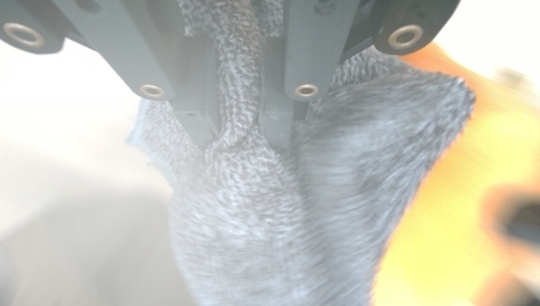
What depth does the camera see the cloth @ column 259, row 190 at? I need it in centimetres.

8.4

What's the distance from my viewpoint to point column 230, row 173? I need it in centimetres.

8.3

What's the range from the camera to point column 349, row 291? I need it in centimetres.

8.3

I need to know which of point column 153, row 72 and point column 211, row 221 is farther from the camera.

point column 211, row 221

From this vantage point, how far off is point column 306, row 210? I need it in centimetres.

8.5

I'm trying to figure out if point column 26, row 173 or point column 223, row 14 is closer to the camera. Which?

point column 223, row 14

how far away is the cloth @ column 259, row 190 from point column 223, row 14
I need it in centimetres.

5.3

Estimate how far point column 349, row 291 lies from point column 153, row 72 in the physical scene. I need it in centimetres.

8.1

